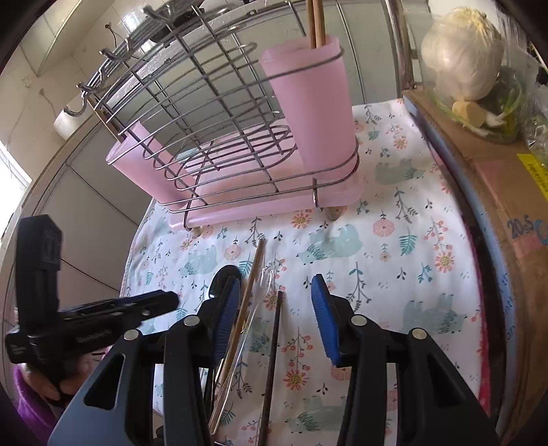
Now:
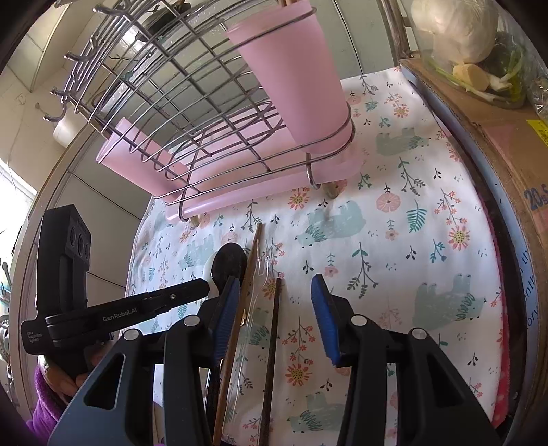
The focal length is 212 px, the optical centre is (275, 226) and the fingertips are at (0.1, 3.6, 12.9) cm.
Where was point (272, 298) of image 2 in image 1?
[273, 309]
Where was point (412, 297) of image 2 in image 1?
[400, 312]
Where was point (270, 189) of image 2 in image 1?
[275, 208]
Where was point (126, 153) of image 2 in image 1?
[139, 158]
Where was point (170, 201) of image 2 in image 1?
[174, 210]
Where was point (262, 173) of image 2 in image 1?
[270, 193]
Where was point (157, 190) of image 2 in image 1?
[164, 197]
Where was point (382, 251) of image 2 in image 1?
[376, 271]
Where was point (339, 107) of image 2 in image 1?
[348, 141]
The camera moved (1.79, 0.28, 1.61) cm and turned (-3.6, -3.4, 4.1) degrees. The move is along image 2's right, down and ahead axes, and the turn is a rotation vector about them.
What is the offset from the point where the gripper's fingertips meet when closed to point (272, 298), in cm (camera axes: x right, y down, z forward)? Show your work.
Same point in image 1: (273, 309)
Lens distortion: small
Corrected for the turn = (273, 309) rotated by (3.6, 3.4, -4.1) degrees = (291, 294)
Disparity in x = 291 - 272 = 19 px
Pixels from centre = 291 - 275 = 16 px
Depth = (focal length × move right - pixels from centre × move ahead) / disparity = (212 × 1.79 - 16 × 1.61) / 19 = (379.48 - 25.76) / 19 = 353.72 / 19 = 18.6 cm
Right of the camera ≈ -0.3 cm
Down from the camera ≈ 6.6 cm
Offset = (right, down, depth) - fingertips = (-0.3, 6.6, 18.6) - (0.1, 3.6, 12.9) = (-0.4, 3.0, 5.7) cm
Would the fingertips close on that exact spot? no
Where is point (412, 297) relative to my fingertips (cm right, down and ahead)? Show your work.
Same point in image 1: (400, 312)
Lens distortion: too large to triangulate
Depth by eye ≈ 12.9 cm
Right of the camera ≈ 10.3 cm
Down from the camera ≈ 5.4 cm
Offset = (right, down, depth) - fingertips = (10.3, 5.4, 12.9) - (0.1, 3.6, 12.9) = (10.2, 1.8, 0.0) cm
Would the fingertips close on that exact spot? no
